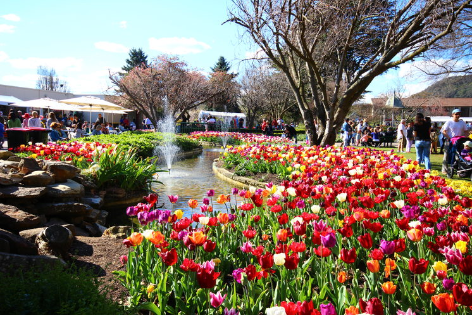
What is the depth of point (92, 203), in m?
5.762
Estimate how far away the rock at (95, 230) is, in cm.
498.4
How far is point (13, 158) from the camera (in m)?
6.355
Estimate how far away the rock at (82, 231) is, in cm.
470.5
